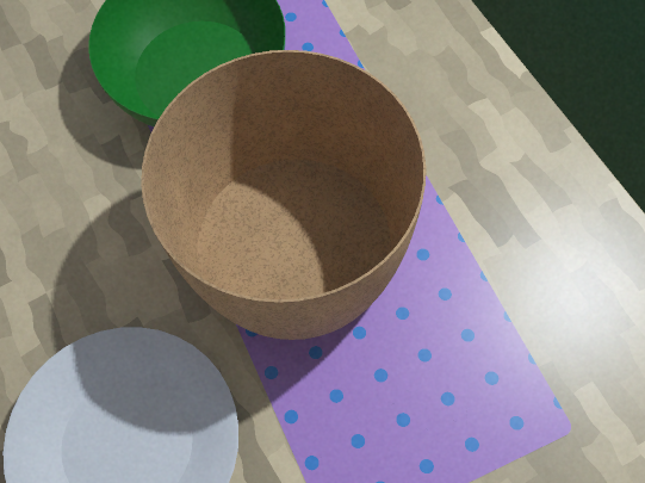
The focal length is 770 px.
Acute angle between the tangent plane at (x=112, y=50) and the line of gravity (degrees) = 33
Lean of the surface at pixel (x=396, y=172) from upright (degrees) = 7
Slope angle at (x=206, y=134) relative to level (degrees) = 85
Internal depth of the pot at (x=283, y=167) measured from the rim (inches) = 6.4
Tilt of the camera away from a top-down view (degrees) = 24
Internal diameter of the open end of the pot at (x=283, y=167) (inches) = 9.3
